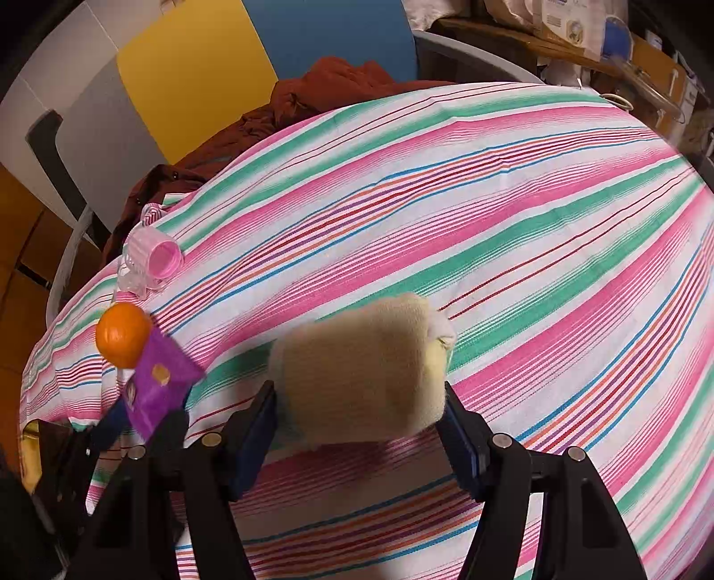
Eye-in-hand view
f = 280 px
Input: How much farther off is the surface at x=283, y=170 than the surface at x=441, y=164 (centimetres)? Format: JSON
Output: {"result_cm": 3}
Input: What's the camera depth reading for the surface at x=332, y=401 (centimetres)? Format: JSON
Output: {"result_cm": 9}
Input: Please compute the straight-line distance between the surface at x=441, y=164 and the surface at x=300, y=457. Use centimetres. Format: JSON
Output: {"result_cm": 20}
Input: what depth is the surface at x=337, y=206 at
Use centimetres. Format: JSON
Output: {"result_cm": 17}
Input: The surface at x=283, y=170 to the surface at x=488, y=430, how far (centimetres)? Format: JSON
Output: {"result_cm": 22}
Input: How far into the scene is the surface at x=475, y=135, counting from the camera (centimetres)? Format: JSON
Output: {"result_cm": 18}
